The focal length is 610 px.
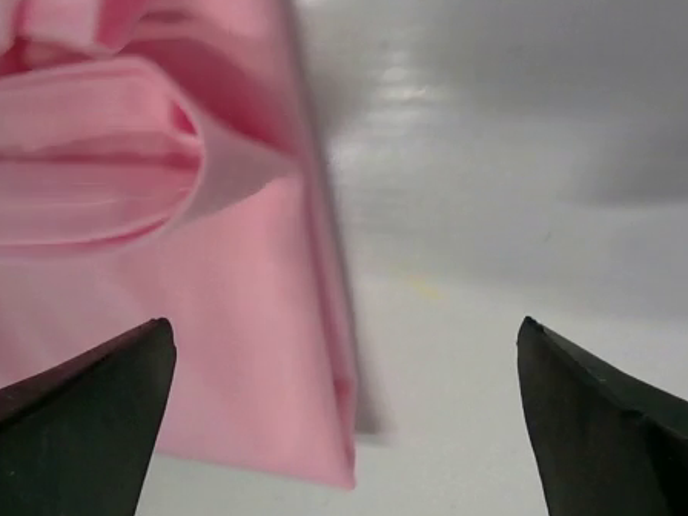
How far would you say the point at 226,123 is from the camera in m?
0.172

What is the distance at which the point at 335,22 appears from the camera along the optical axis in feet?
0.508

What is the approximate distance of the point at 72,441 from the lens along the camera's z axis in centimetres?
10.1

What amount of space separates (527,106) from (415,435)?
152 mm

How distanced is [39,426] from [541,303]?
150 mm

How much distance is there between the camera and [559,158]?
0.161m

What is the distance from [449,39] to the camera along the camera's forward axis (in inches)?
5.89

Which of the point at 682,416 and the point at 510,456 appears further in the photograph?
the point at 510,456

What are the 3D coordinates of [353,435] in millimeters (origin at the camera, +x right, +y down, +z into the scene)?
(4, 77, 263)

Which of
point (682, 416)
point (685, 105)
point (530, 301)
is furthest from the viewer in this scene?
point (530, 301)

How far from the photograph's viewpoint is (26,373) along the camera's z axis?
30.0 cm

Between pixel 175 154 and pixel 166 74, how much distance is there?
2.2cm

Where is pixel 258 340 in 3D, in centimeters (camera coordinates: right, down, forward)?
(-3.3, 3.2, 23.9)

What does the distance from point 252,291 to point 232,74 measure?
0.085 metres

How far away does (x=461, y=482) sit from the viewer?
0.877 feet

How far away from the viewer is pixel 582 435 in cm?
10.2

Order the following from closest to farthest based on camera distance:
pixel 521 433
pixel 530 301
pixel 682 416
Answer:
pixel 682 416
pixel 530 301
pixel 521 433

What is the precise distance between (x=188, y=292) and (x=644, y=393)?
0.175 meters

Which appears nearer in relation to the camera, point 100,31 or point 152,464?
point 100,31

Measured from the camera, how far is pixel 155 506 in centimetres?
36.4

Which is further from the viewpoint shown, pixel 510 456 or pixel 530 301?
pixel 510 456

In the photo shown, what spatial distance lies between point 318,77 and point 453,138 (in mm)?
41

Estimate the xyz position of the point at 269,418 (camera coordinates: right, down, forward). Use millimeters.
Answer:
(-33, 72, 271)
